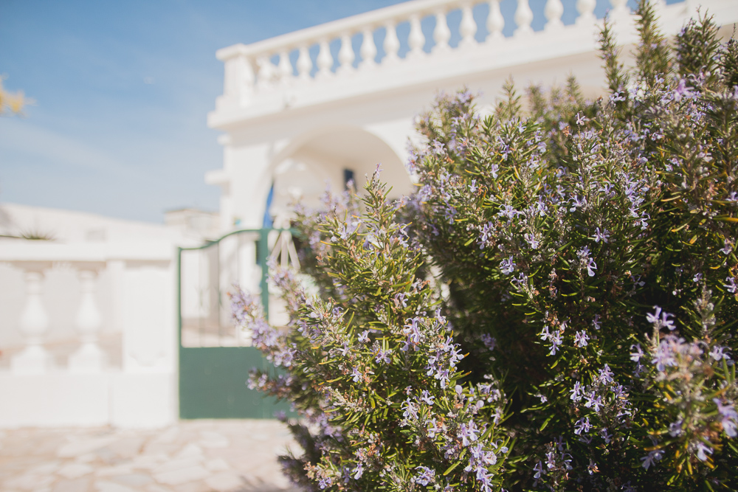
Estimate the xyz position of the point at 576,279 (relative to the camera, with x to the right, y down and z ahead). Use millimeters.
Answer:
(513, 84, 1092)

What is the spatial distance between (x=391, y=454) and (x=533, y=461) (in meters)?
0.43

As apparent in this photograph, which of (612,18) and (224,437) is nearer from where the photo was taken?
(224,437)

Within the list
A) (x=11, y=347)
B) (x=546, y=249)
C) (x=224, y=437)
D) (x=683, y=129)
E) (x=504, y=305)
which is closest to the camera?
(x=683, y=129)

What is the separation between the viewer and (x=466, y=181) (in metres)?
1.25

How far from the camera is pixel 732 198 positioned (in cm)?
93

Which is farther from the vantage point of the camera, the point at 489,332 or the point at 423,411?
the point at 489,332

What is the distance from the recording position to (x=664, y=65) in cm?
167

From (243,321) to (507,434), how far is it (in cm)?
94

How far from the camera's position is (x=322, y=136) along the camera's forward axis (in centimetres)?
887

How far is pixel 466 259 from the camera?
4.47ft

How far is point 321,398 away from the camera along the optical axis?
1.63 metres

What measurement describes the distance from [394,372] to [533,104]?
1.64 meters

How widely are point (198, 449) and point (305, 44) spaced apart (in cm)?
670

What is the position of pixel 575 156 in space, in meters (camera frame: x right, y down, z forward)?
(0.53, -0.23, 1.14)

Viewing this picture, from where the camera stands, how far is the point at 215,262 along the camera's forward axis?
40.1ft

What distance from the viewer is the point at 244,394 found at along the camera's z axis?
15.5 ft

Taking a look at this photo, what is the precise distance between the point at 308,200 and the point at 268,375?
42.8ft

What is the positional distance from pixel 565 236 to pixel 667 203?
282 mm

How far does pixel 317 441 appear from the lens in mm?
1608

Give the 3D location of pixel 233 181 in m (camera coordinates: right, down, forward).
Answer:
(-2.61, -1.24, 8.51)

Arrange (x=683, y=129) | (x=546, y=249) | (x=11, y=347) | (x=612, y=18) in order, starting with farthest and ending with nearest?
(x=11, y=347), (x=612, y=18), (x=546, y=249), (x=683, y=129)

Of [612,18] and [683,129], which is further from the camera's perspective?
[612,18]
